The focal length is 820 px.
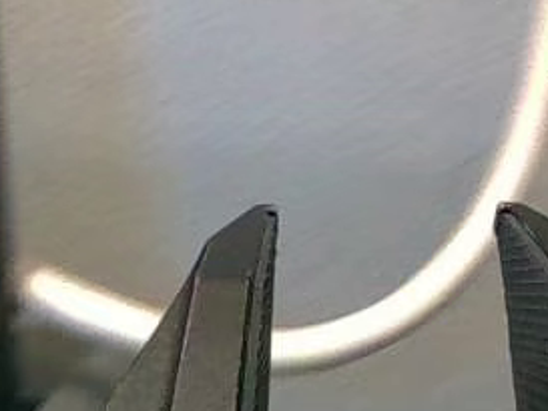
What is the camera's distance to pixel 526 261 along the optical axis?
10.1 centimetres

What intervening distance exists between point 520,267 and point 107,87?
1.214 ft

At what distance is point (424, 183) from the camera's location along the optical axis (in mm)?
439

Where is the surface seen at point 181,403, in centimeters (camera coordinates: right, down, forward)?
(-0.8, 1.8, 7.6)

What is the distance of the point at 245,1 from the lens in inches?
17.04

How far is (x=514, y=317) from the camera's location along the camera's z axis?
10.5cm

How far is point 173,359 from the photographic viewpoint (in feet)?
0.266

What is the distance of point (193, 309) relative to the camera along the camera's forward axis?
85 mm

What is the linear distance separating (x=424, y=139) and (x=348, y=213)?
0.189 ft

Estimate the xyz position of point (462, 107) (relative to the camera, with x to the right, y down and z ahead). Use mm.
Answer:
(102, -53, 433)

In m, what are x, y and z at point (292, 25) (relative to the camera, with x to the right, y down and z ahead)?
(0.010, -0.098, 0.433)

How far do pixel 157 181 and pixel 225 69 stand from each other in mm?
72

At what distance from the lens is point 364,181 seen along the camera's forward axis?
0.441 metres

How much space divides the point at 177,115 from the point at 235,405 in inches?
14.87

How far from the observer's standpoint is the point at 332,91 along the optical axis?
43.6 cm

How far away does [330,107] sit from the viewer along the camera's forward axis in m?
0.437
